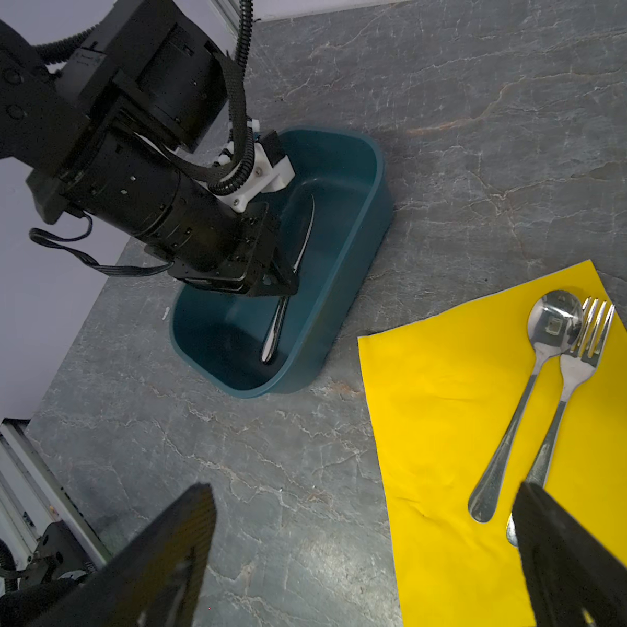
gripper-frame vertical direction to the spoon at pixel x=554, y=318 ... down
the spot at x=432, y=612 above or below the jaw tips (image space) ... below
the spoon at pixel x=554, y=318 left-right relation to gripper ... right
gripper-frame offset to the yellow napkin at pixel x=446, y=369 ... right 7.2cm, down 8.8cm, forward 17.1cm
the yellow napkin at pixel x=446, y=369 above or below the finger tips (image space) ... above
